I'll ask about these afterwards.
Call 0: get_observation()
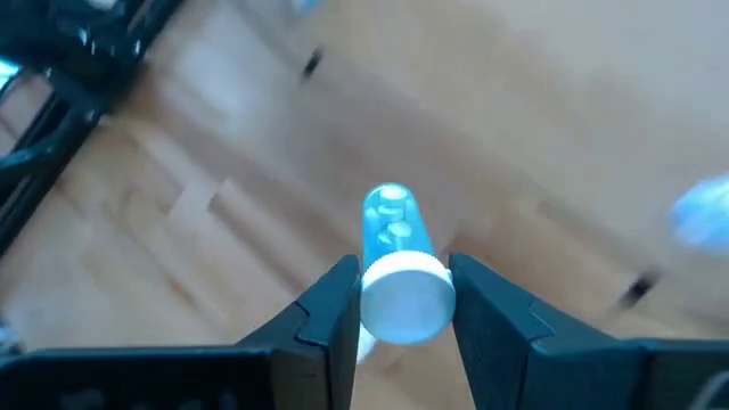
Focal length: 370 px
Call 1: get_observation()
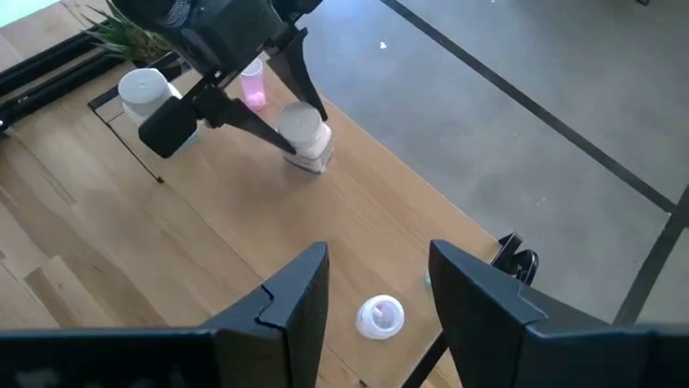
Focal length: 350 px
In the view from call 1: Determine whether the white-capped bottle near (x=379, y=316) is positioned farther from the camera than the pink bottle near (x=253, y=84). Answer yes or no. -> No.
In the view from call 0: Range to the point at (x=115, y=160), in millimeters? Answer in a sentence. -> Measured from the camera, the point at (x=115, y=160) is 488 millimeters away.
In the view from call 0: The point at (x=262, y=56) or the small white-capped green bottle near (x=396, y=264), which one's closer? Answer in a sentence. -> In the comparison between the small white-capped green bottle near (x=396, y=264) and the point at (x=262, y=56), the closer to the camera is the small white-capped green bottle near (x=396, y=264).
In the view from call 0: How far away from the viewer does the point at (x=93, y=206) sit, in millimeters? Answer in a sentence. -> The distance from the camera to the point at (x=93, y=206) is 487 millimeters.
